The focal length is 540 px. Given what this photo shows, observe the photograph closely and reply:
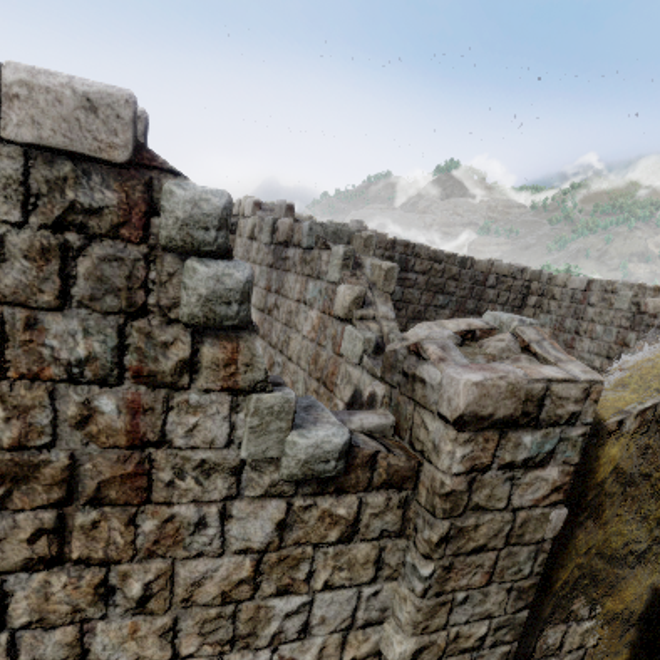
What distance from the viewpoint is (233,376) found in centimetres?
339

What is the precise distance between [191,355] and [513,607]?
3.52m

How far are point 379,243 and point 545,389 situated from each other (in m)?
10.7

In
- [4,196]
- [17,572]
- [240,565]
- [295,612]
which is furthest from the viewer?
[295,612]

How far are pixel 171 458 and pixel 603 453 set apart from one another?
3788 mm

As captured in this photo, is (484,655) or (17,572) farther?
(484,655)

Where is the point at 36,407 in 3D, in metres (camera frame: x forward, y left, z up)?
(3.02, 1.65, -0.45)

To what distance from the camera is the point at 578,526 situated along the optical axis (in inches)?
190

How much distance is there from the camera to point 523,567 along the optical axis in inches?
170

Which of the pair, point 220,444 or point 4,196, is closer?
point 4,196

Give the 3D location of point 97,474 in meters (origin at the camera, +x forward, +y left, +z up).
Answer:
(3.20, 1.41, -0.89)

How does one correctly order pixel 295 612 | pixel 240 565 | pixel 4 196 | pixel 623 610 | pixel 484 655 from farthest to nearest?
pixel 623 610
pixel 484 655
pixel 295 612
pixel 240 565
pixel 4 196

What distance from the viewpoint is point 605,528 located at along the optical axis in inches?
196

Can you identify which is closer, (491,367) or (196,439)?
(196,439)

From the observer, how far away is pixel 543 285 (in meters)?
16.4

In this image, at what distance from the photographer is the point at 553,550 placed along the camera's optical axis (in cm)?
478

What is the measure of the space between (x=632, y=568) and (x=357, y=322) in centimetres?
399

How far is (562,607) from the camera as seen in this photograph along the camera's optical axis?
512cm

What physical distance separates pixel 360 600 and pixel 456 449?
5.00 feet

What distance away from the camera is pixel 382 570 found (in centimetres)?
412

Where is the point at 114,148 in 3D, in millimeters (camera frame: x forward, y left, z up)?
(2944, 1107, 917)

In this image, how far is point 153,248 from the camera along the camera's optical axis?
311 centimetres

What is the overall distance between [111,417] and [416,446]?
226 cm
